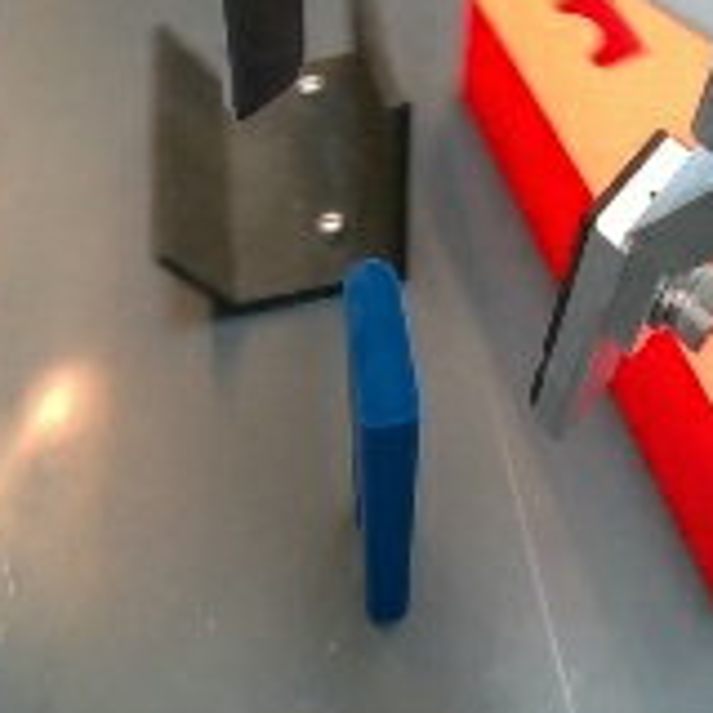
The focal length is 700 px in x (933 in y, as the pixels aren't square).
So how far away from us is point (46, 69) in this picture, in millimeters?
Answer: The depth is 394 millimeters.
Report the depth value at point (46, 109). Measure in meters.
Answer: Close to 0.378 meters.
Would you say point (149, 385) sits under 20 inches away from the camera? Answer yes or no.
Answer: yes
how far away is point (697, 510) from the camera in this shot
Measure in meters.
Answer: The camera is 0.244 meters from point (697, 510).
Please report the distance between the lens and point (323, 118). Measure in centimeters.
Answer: Point (323, 118) sits about 35.5 centimeters away.
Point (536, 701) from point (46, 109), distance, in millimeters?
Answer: It's about 330 millimeters.
